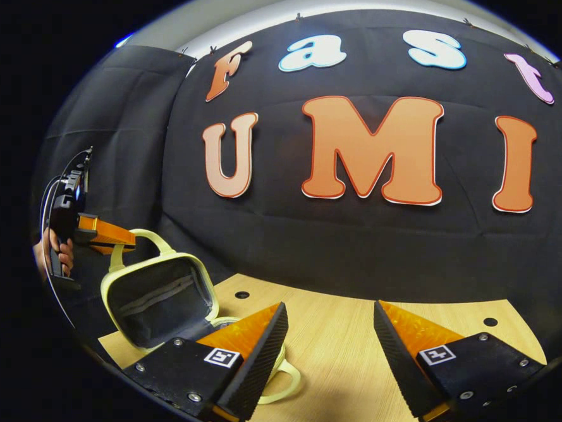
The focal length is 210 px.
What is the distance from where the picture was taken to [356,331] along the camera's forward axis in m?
0.431

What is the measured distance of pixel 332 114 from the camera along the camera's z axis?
1.504 ft

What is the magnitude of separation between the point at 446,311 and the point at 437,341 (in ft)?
1.987

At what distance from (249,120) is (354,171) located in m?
0.383

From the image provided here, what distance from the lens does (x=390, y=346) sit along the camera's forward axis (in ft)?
0.261

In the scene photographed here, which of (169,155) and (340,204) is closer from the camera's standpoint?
(340,204)

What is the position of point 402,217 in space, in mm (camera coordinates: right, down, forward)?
(291, 16, 431)

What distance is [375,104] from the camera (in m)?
0.399

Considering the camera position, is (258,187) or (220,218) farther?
(220,218)

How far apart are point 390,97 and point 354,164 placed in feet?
0.746

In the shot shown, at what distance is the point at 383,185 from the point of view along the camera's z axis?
0.434m

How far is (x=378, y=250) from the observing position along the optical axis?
0.488 metres

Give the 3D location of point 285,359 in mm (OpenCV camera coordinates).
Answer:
(-17, 374, 348)

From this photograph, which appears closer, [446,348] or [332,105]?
[446,348]

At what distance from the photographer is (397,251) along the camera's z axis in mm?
462

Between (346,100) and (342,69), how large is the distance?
0.130 m

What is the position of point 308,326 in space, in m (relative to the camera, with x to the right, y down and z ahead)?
(0.056, 0.360, 0.478)

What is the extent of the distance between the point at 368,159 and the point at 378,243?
249 millimetres

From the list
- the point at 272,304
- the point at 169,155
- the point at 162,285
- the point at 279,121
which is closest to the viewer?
the point at 162,285

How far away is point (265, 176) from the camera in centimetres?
60.2

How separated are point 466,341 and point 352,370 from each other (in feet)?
1.347

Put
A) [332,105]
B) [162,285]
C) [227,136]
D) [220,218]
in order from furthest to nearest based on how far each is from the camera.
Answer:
[220,218] → [227,136] → [332,105] → [162,285]

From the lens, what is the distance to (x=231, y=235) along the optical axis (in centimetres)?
74.1
